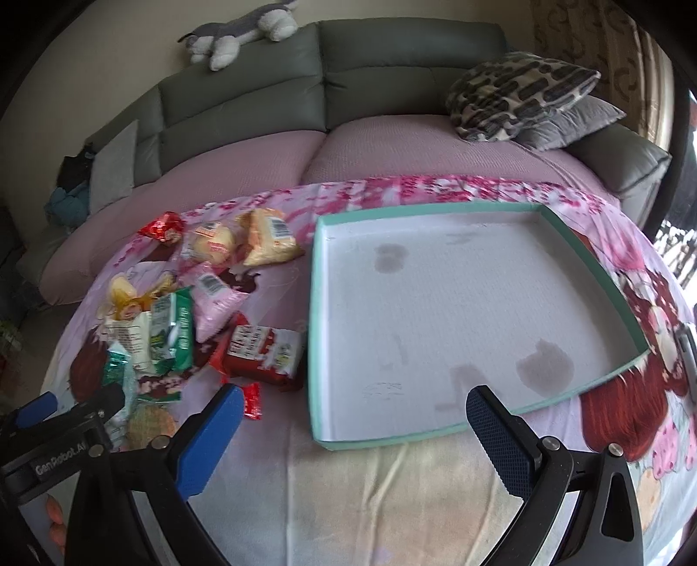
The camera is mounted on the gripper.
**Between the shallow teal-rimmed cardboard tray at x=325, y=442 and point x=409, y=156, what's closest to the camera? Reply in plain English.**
Between the shallow teal-rimmed cardboard tray at x=325, y=442 and point x=409, y=156, the one more in the foreground is the shallow teal-rimmed cardboard tray at x=325, y=442.

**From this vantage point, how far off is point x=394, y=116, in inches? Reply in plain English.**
In this image, the depth of point x=394, y=116 is roughly 28.3 in.

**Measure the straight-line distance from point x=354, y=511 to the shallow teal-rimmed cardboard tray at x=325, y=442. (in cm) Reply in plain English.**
The actual distance between point x=354, y=511 and the shallow teal-rimmed cardboard tray at x=325, y=442 is close to 5.3 cm.

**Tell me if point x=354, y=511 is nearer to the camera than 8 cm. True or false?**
false

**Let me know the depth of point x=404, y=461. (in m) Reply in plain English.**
The camera is separated from point x=404, y=461 by 0.149 m.

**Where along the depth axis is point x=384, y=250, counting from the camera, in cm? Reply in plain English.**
Point x=384, y=250 has a depth from the camera of 27.5 cm.

